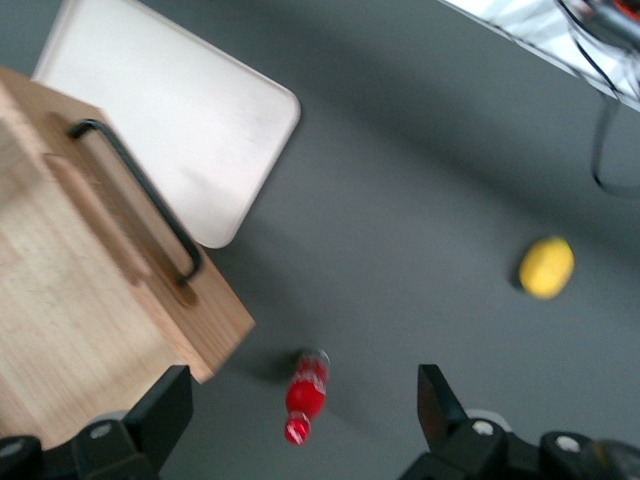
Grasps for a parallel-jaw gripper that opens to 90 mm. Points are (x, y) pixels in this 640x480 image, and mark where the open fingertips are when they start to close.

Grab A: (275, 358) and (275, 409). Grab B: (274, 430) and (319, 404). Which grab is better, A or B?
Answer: B

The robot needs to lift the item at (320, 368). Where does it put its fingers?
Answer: [[273, 424], [324, 419]]

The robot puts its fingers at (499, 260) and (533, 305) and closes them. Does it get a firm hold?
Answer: No

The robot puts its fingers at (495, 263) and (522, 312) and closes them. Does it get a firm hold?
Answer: No

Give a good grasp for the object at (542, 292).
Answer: [[517, 255], [567, 278]]

